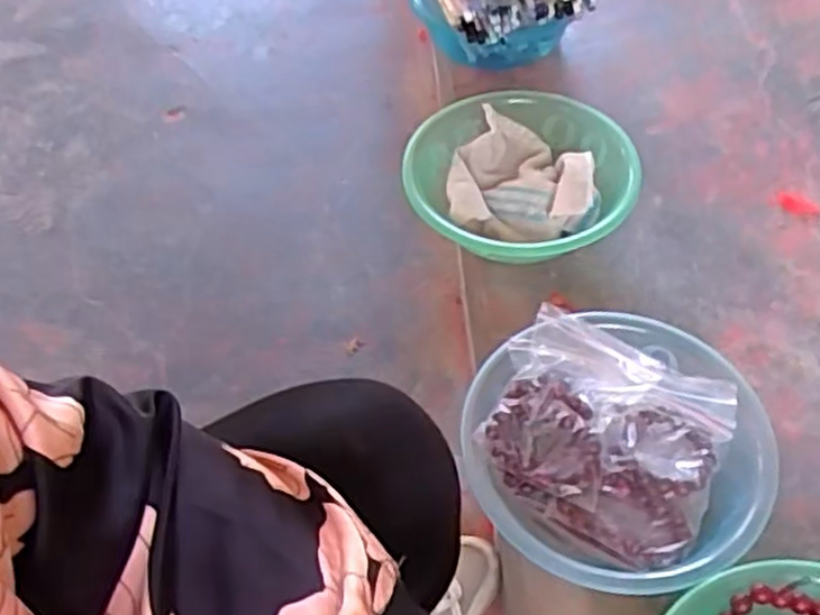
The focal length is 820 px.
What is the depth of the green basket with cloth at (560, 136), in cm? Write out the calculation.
Edge pixels: (401, 173), (642, 173)
Actual size ≈ 25.5 cm
Size in the image = 642 − 401 = 241 px
Depth = focal length × actual size / size in the image = 820 × 25.5 / 241 = 86.8 cm
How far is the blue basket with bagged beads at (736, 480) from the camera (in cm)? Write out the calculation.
Edge pixels: (461, 463), (778, 463)
Actual size ≈ 25.9 cm
Size in the image = 778 − 461 = 317 px
Depth = focal length × actual size / size in the image = 820 × 25.9 / 317 = 67.0 cm
